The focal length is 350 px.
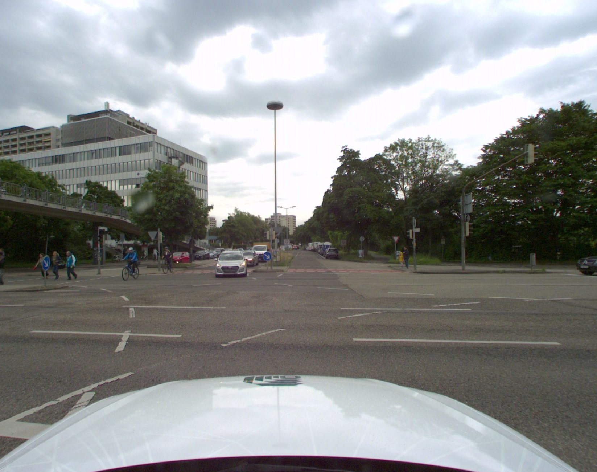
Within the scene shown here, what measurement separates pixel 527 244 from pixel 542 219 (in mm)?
5301

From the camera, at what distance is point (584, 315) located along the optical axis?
297 inches

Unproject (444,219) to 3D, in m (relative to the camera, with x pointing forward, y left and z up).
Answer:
(39.31, -15.31, 1.69)

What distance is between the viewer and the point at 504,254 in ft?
118

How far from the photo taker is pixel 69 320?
6.65 m

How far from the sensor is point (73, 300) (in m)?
9.87

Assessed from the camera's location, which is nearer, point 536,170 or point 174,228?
point 174,228

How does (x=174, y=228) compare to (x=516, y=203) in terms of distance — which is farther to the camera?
(x=516, y=203)

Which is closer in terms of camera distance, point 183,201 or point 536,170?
point 183,201

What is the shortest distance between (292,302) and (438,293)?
4.63 m

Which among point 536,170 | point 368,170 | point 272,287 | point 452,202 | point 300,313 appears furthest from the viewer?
point 368,170

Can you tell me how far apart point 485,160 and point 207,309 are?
39525mm

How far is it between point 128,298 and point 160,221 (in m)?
19.7

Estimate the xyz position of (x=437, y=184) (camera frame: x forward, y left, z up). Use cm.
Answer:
(4048, -1503, 559)

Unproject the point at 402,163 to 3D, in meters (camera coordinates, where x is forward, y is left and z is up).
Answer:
(43.28, -12.08, 8.47)

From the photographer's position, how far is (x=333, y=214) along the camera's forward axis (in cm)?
4563

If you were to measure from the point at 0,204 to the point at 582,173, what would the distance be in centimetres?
4396

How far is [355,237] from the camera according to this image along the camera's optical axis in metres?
53.2

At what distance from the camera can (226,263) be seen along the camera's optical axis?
1920 cm

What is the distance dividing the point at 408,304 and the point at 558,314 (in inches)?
112

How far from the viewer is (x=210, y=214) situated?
1332 inches

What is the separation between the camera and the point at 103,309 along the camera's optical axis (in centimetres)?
804

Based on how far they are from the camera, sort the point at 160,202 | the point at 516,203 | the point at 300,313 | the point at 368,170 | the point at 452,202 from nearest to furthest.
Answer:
the point at 300,313
the point at 160,202
the point at 516,203
the point at 452,202
the point at 368,170
